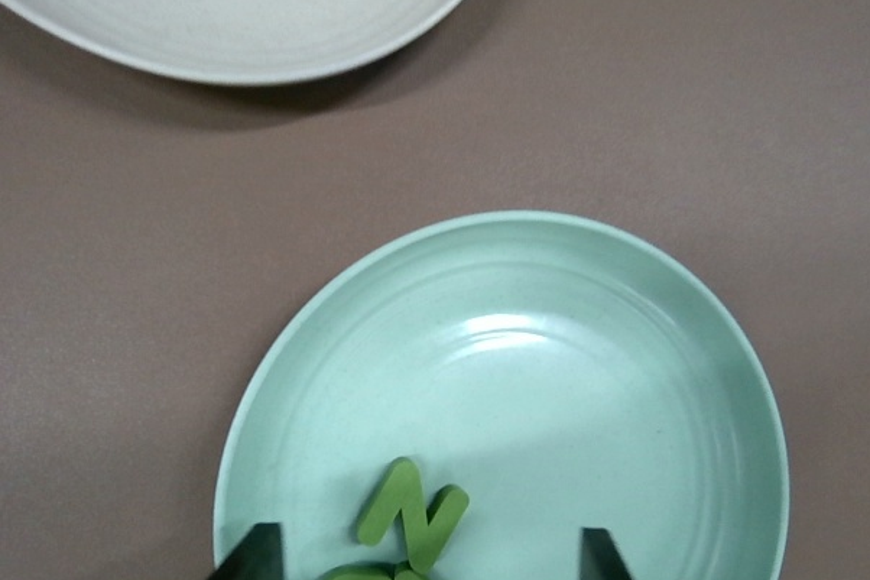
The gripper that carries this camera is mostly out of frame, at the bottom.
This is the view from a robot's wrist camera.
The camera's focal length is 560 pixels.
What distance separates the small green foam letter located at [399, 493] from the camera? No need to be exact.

19 centimetres

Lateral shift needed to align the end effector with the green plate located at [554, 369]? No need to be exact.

4 centimetres right

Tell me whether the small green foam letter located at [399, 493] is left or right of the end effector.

left

